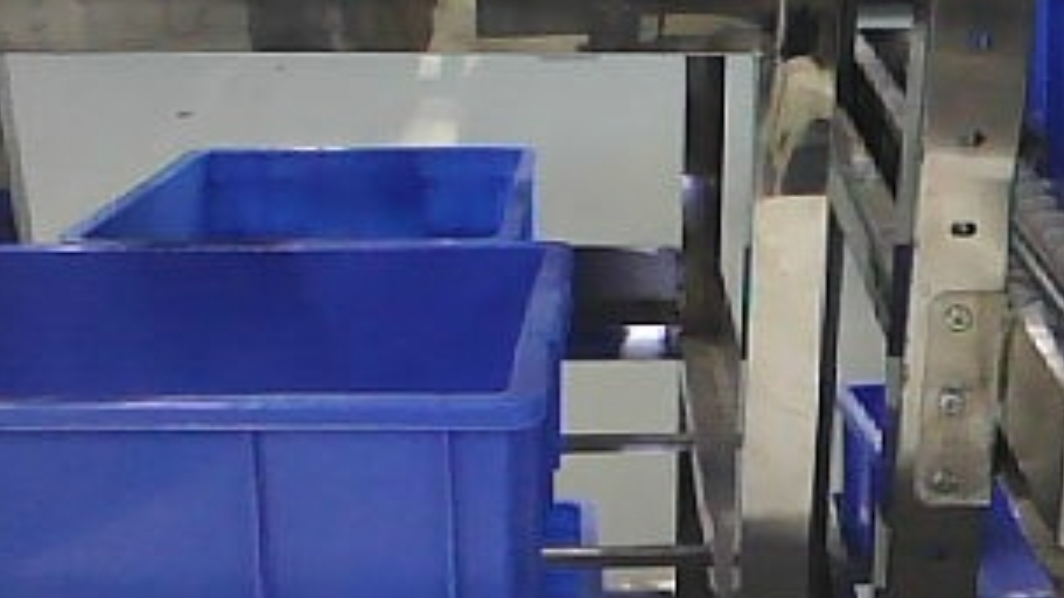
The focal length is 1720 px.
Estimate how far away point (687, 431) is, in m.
1.413
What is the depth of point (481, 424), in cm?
86.7
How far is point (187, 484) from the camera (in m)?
0.882
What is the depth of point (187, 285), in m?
1.198
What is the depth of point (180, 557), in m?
0.900
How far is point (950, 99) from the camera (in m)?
0.831
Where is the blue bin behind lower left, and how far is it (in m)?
(299, 190), 1.615 m
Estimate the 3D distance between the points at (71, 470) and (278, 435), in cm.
11.1
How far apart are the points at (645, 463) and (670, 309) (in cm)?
68.8
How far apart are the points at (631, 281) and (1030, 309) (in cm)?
82.9
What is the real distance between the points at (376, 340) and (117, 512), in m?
0.328
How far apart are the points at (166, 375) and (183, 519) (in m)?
0.333
